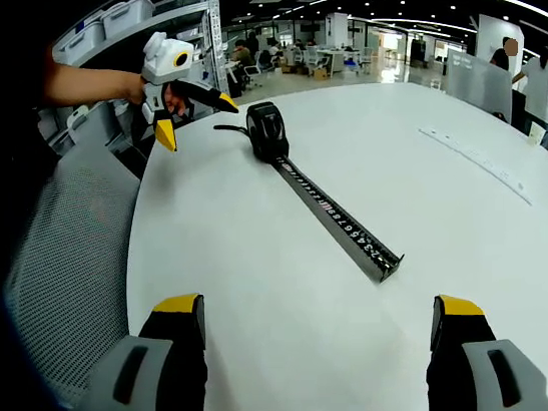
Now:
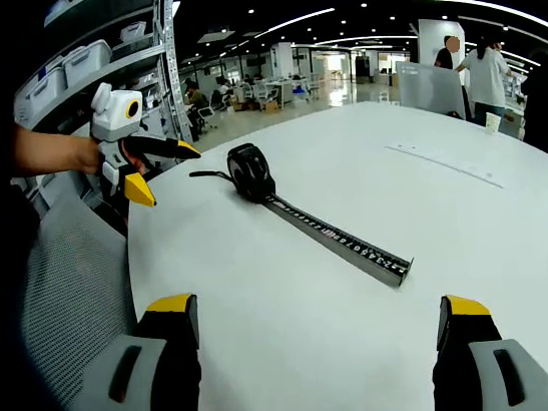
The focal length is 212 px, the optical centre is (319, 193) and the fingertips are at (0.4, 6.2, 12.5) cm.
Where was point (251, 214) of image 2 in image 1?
[260, 172]
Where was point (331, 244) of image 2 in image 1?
[324, 217]
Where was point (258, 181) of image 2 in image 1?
[271, 141]
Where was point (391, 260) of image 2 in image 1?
[380, 250]
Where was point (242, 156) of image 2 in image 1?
[258, 114]
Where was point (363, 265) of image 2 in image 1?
[349, 248]
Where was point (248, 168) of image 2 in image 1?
[262, 126]
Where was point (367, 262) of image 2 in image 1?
[354, 246]
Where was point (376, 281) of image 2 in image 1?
[358, 269]
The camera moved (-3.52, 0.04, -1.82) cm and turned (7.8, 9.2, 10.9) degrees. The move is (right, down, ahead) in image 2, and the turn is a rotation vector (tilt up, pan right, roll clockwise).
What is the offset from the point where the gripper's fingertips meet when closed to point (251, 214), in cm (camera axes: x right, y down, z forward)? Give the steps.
Same point in image 1: (260, 172)
Lens distortion: small
Without the rotation = (260, 172) rotated by (-7.8, -9.2, -10.9) degrees = (221, 216)
Shift in x = 221 - 251 = -30 px
Pixels from centre = 221 - 319 = -98 px
Depth = (focal length * move right - pixels from centre * move ahead) / shift = (212 * (-3.52) - (-98) * (-1.82)) / (-30) = (-746.24 - 178.36) / (-30) = -924.6 / (-30) = 30.8 cm
Right of the camera ≈ -10.2 cm
Down from the camera ≈ 3.1 cm
From the fingertips = (right, down, depth) - fingertips = (-10.2, 3.1, 30.8) - (0.4, 6.2, 12.5) = (-10.6, -3.1, 18.3) cm
Would the fingertips close on that exact spot? no
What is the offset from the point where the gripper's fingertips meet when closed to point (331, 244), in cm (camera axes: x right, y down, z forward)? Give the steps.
Same point in image 1: (324, 217)
Lens distortion: small
Without the rotation = (324, 217) rotated by (-7.8, -9.2, -10.9) degrees = (297, 249)
Shift in x = 297 - 331 = -34 px
Pixels from centre = 297 - 319 = -22 px
Depth = (focal length * move right - pixels from centre * move ahead) / shift = (212 * (-3.52) - (-22) * (-1.82)) / (-34) = (-746.24 - 40.04) / (-34) = -786.28 / (-34) = 23.1 cm
Right of the camera = (x - centre x) * depth / focal length = (331 - 319) * 23.1 / 212 = 1.3 cm
Down from the camera = (y - centre y) * depth / focal length = (244 - 193) * 23.1 / 212 = 5.6 cm
From the fingertips = (right, down, depth) - fingertips = (1.3, 5.6, 23.1) - (0.4, 6.2, 12.5) = (0.9, -0.6, 10.6) cm
Would the fingertips close on that exact spot? no
